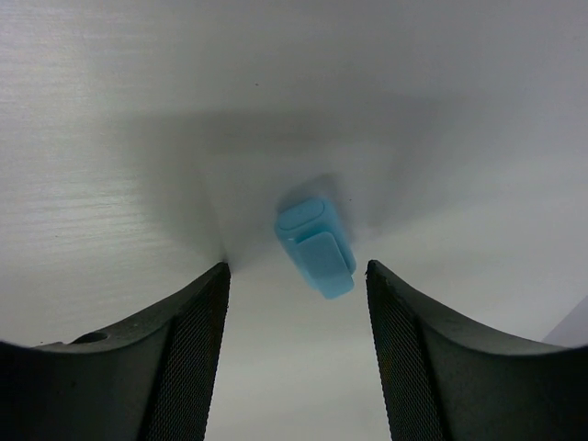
the light blue pen cap at (315, 246) depth (from camera) = 13.0 cm
Euclidean the spot at pixel (550, 290)–the light blue pen cap at (315, 246) = 20.8 cm
range the spot at pixel (71, 244) to the spot at pixel (290, 203) = 7.7 cm
depth of the spot at pixel (71, 244) = 12.1 cm
viewer distance to the spot at pixel (169, 158) = 10.9 cm
spatial distance the spot at pixel (424, 275) to the spot at pixel (311, 114) = 11.8 cm
depth at the spot at pixel (550, 290) = 24.7 cm
